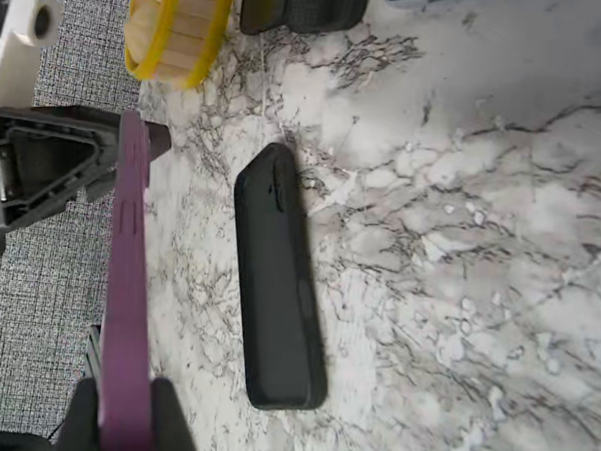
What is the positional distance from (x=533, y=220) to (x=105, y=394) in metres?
0.180

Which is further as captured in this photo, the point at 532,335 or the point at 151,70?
the point at 151,70

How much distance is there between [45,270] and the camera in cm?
76.0

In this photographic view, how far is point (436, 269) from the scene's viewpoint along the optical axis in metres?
0.253

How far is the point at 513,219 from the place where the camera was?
22.6cm

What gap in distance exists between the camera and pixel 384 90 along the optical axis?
284 mm

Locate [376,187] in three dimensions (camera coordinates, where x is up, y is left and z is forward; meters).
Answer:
(0.020, -0.035, 0.286)

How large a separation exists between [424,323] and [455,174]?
61 millimetres

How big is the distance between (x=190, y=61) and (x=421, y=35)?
10.57 inches

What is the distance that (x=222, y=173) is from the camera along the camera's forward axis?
0.443m

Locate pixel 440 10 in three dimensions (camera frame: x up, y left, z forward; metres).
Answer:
(0.095, -0.063, 0.258)

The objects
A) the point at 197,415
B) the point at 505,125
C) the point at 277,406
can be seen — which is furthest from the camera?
the point at 197,415

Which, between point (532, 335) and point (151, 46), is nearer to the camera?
point (532, 335)

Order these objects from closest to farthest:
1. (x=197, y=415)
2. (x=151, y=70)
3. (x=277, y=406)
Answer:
(x=277, y=406)
(x=197, y=415)
(x=151, y=70)

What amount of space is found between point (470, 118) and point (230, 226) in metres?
0.223

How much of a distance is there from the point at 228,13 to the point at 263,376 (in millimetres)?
294

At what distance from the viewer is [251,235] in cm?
38.3

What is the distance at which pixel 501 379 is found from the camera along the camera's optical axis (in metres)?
0.228

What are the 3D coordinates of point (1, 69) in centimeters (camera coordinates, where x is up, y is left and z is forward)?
(8.6, 17.9, 26.5)

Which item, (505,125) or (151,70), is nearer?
(505,125)

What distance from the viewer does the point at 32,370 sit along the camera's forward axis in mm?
786

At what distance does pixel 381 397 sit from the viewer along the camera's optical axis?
0.903 ft

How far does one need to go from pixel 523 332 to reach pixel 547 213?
0.131 ft
